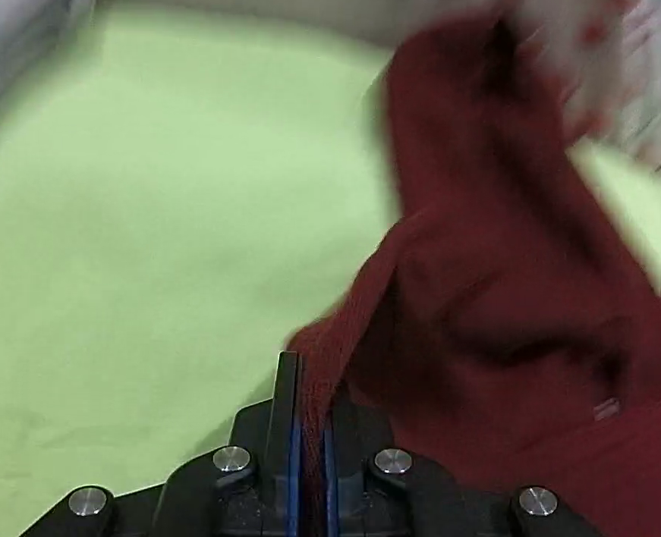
Input: Give me the depth of the light green sheet at (78, 208). Don't use digits.
Output: twenty-two centimetres
Input: Give me the depth of the point at (584, 115). Don't use digits.
Output: forty centimetres
Input: Give me the depth of the point at (489, 181). Don't use digits.
Output: twenty-eight centimetres
Input: Give me the depth of the point at (554, 452). Don't use digits.
Output: nineteen centimetres
Input: Give me the depth of the point at (93, 5). Don't use digits.
Output: thirty centimetres
Input: Give me the depth of the point at (309, 127). Don't use digits.
Output: twenty-nine centimetres
